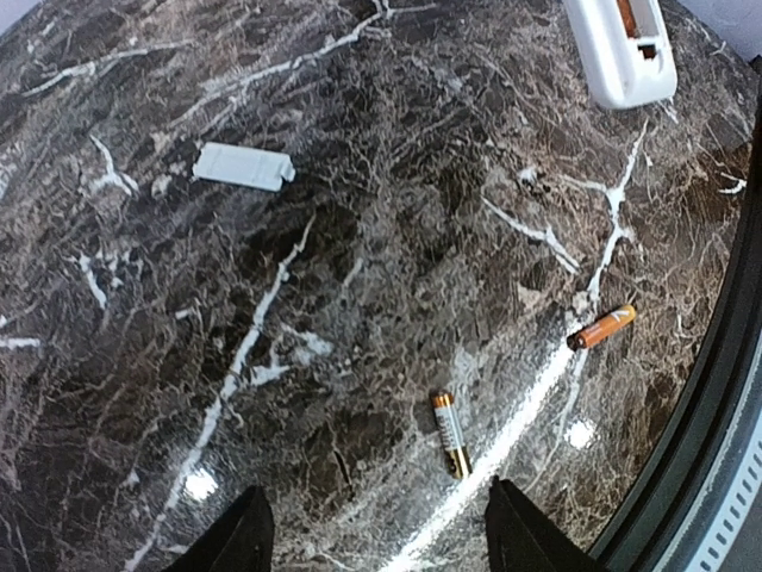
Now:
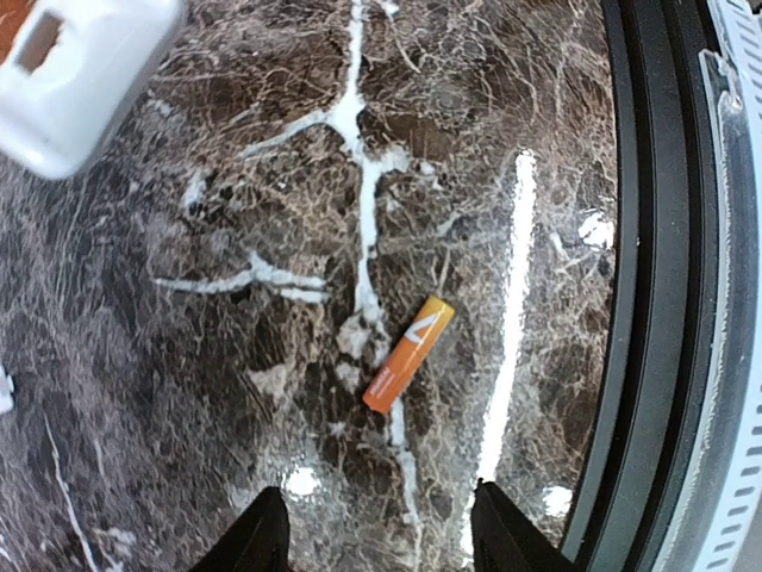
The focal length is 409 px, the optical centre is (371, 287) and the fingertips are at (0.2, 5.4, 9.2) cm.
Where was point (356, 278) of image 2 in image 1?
[594, 274]
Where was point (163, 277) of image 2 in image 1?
[490, 201]
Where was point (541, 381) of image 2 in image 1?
[650, 386]
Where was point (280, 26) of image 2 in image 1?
[597, 130]
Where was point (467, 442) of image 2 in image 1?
[607, 397]
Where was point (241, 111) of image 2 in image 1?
[567, 155]
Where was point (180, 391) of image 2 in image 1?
[465, 268]
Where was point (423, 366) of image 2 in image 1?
[606, 338]
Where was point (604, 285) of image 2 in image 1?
[691, 356]
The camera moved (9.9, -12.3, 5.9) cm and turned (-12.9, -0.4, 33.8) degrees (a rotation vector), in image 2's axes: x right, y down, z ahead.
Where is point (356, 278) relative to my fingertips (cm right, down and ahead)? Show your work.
In image 1: (594, 274)
Lens distortion: too large to triangulate
Depth ~ 14.4 cm
Right of the camera = (x - centre x) * depth / focal length = (356 - 371) * 14.4 / 409 = -0.5 cm
Down from the camera = (y - centre y) * depth / focal length = (278 - 287) * 14.4 / 409 = -0.3 cm
Offset = (right, down, depth) - fingertips = (-0.5, -0.3, 14.4) - (0.2, 5.4, 9.2) = (-0.7, -5.7, 5.2) cm
Between the fingers? no
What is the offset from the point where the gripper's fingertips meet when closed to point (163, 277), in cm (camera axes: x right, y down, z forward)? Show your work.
In image 1: (490, 201)
Lens distortion: too large to triangulate
Depth ~ 14.8 cm
Right of the camera ~ -8.2 cm
Down from the camera ~ -0.4 cm
Offset = (right, down, depth) - fingertips = (-8.2, -0.4, 14.8) - (0.2, 5.4, 9.2) = (-8.4, -5.8, 5.6) cm
Between the fingers? no
